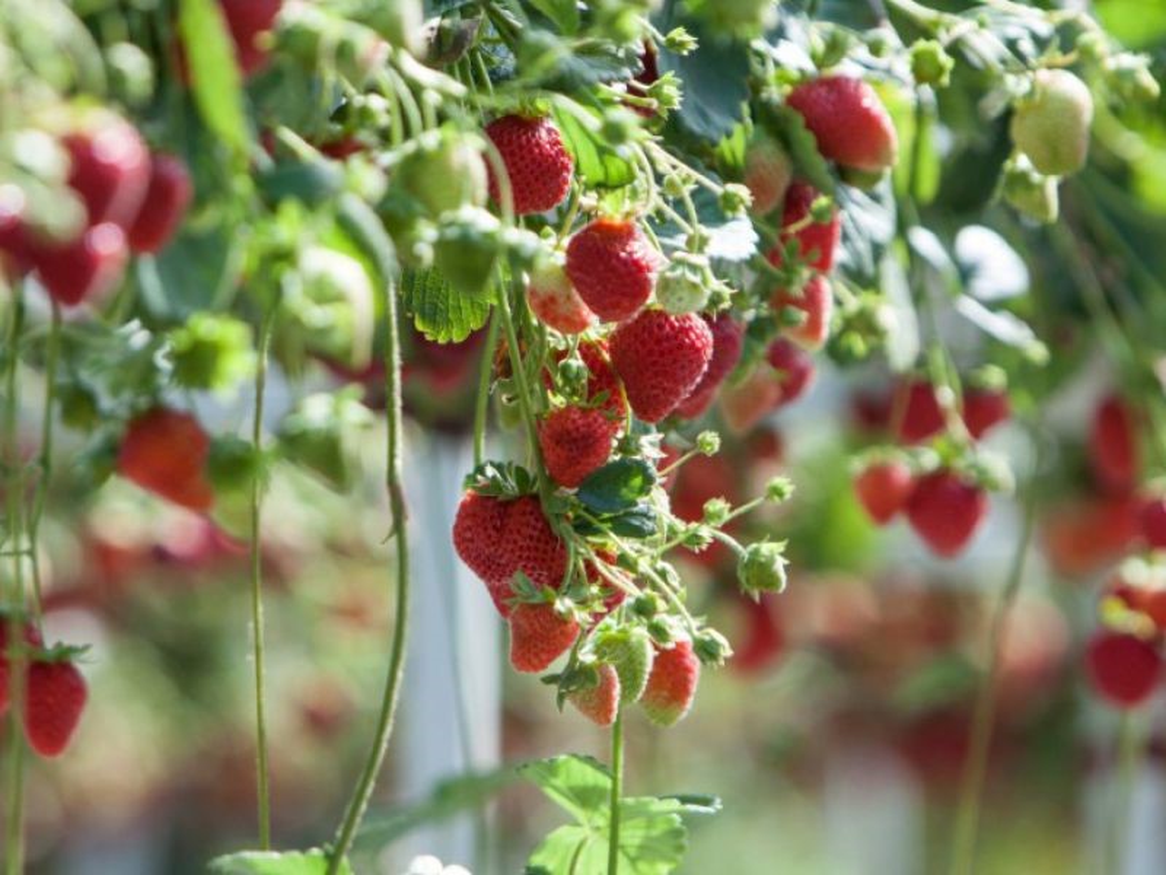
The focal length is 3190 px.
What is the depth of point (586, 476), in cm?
100.2
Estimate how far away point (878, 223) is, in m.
1.23
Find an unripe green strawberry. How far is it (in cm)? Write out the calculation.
Location: (1054, 123)
Edge pixels: (1051, 175), (1057, 70)
Apparent size = sqrt((1057 - 1051)^2 + (175 - 70)^2) = 105 px
Real size ≈ 3.6 cm
Distance from the camera = focal length * real size / apparent size = 3190 * 3.6 / 105 = 109.4 cm
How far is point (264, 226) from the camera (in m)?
0.85
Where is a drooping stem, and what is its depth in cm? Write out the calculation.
Location: (260, 591)
Edge pixels: (264, 849), (273, 306)
Apparent size = sqrt((273 - 264)^2 + (849 - 306)^2) = 543 px
Real size ≈ 17.0 cm
Distance from the camera = focal length * real size / apparent size = 3190 * 17.0 / 543 = 99.9 cm
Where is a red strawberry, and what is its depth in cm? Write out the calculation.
Location: (660, 360)
Edge pixels: (636, 414), (684, 314)
Apparent size = sqrt((684 - 636)^2 + (414 - 314)^2) = 111 px
Real size ≈ 3.6 cm
Distance from the camera = focal length * real size / apparent size = 3190 * 3.6 / 111 = 103.5 cm
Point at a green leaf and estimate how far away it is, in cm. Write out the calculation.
Location: (442, 306)
Edge pixels: (401, 283), (480, 327)
Apparent size = sqrt((480 - 401)^2 + (327 - 283)^2) = 90 px
Real size ≈ 3.0 cm
Distance from the camera = focal length * real size / apparent size = 3190 * 3.0 / 90 = 106.3 cm
